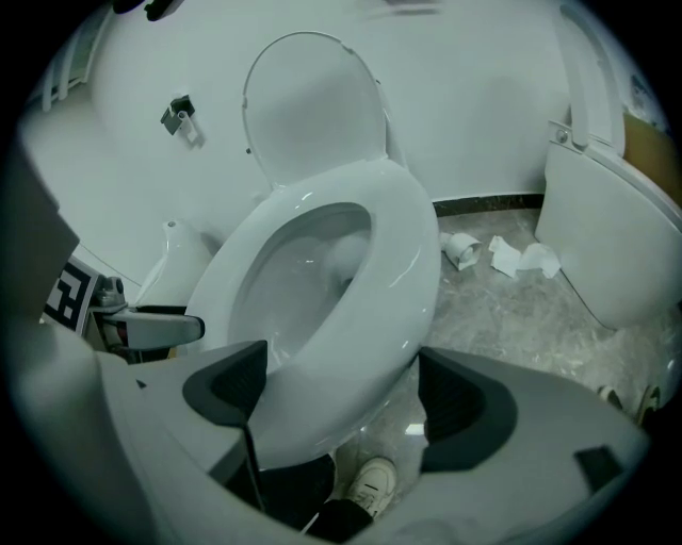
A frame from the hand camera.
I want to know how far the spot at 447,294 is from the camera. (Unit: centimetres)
about 47.1 cm

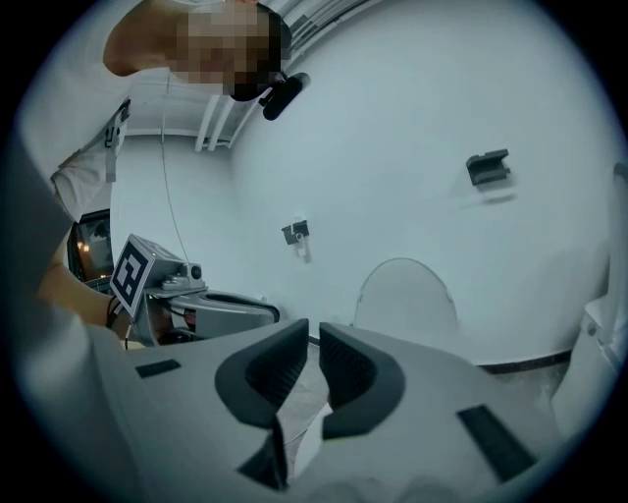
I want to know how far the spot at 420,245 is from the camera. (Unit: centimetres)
about 58.5 cm

